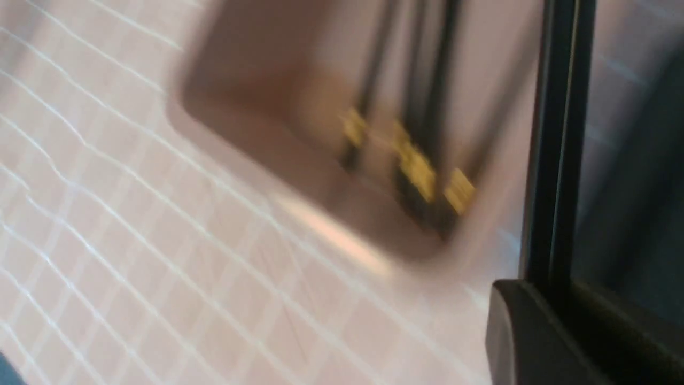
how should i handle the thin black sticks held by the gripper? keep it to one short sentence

hold them together with a light, steady grip so they don't slip or snap.

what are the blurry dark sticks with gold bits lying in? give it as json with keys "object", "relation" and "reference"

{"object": "dark sticks with gold bits", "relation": "in", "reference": "pinkish-brown tray"}

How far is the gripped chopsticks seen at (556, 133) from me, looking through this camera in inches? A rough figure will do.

around 4 inches

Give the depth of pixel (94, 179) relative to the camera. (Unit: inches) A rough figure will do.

around 17 inches

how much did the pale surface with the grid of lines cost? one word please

unknown

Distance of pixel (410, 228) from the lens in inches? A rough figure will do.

around 12 inches

